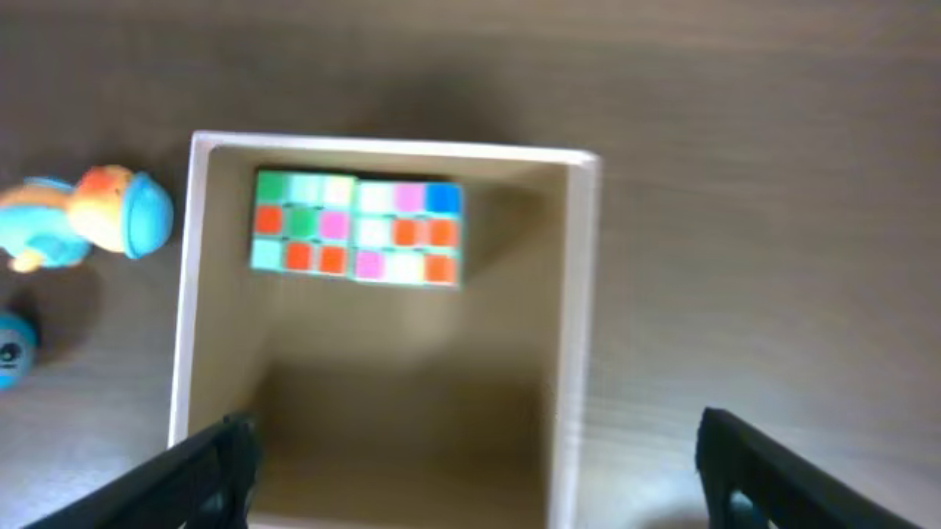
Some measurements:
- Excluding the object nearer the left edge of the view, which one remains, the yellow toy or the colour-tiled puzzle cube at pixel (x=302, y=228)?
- the colour-tiled puzzle cube
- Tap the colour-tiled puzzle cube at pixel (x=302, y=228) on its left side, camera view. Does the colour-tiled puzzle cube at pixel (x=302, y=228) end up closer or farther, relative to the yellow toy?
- farther
